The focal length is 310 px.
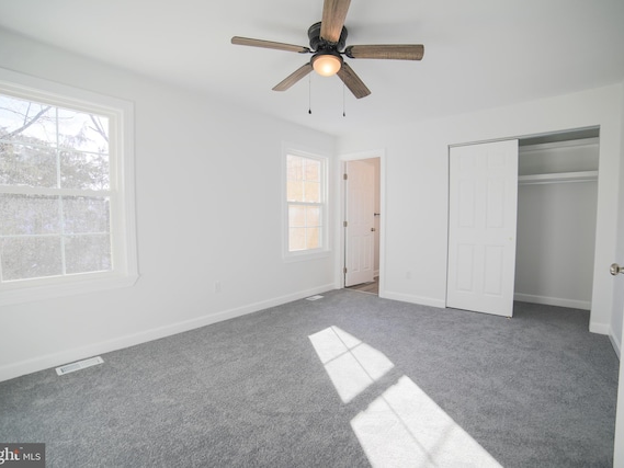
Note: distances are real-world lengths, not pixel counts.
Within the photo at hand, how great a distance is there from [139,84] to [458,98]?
127 inches

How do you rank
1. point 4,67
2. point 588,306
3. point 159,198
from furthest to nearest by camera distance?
point 588,306 > point 159,198 > point 4,67

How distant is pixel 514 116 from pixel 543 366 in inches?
106

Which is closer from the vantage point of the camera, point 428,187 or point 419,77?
point 419,77

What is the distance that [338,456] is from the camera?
1521 mm

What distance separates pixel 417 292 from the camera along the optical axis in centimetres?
426

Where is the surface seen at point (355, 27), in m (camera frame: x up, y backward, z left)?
(1.42, -2.10, -0.31)

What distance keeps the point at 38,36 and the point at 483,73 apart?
357 cm

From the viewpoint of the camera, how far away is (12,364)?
2.30 meters

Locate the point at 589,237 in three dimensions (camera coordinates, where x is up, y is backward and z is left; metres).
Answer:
(-0.04, -3.86, -3.60)

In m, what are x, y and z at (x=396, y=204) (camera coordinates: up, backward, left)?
(0.43, -4.40, -1.23)

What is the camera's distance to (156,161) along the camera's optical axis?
2980 millimetres

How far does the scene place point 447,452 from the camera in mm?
1549

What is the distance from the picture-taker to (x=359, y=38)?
7.39 ft

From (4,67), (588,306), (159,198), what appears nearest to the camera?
(4,67)

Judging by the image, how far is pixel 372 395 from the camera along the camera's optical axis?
2.05 m

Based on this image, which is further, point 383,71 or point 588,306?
point 588,306

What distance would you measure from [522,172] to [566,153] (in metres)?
0.53

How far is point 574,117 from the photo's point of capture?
3.14 meters

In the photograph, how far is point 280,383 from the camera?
2214 millimetres

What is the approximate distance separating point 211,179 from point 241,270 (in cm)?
113

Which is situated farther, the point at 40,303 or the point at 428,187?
the point at 428,187

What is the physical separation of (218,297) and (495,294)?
3329 millimetres
